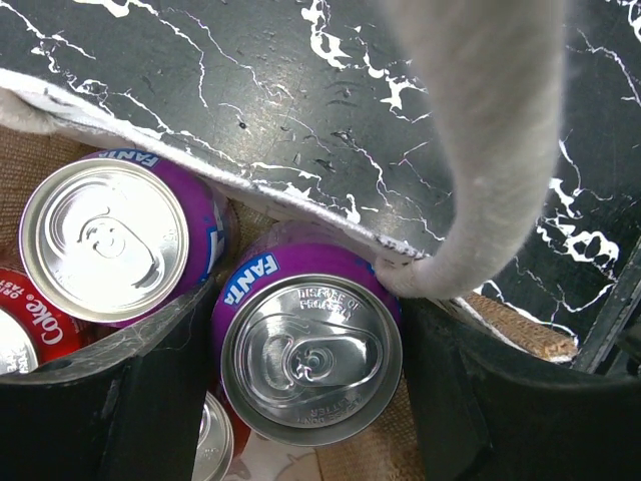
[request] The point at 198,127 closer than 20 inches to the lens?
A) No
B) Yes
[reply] B) Yes
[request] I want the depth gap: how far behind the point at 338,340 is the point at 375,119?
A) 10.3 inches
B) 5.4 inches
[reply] B) 5.4 inches
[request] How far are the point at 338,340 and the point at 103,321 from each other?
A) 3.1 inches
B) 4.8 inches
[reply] A) 3.1 inches
